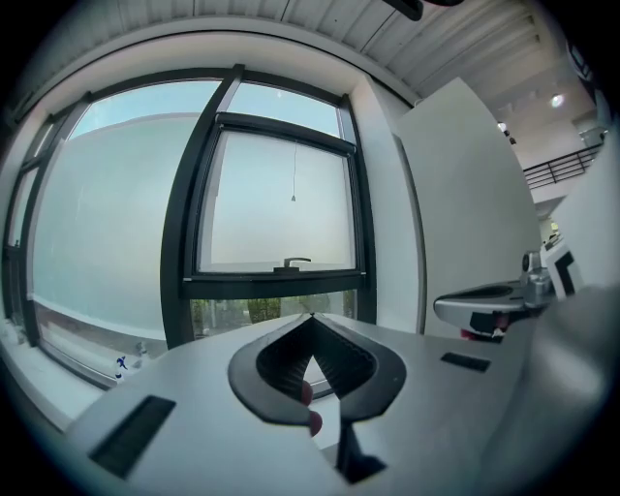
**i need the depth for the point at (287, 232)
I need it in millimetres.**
Roughly 709 millimetres

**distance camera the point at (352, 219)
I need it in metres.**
Roughly 0.827 metres

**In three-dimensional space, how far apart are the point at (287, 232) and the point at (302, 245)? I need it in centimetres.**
Roughly 10.3 centimetres

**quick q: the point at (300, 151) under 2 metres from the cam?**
Yes

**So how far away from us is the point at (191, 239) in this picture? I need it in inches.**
Roughly 18.6 inches

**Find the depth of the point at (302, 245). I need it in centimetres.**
Roughly 73.2 centimetres

